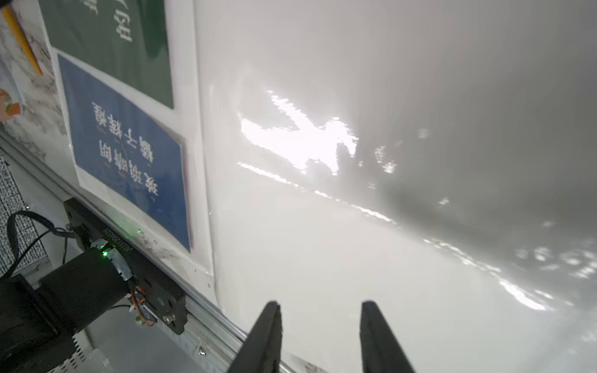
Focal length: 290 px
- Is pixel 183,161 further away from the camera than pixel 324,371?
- No
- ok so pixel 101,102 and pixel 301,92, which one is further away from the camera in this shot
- Pixel 101,102
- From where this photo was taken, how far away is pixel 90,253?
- Around 0.338 meters
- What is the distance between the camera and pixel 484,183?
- Around 0.096 meters
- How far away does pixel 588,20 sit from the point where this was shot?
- Around 0.063 meters
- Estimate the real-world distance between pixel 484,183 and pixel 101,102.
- Around 0.240 meters
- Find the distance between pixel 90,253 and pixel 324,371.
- Around 0.273 meters
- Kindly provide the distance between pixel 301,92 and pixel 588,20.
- Around 0.088 meters
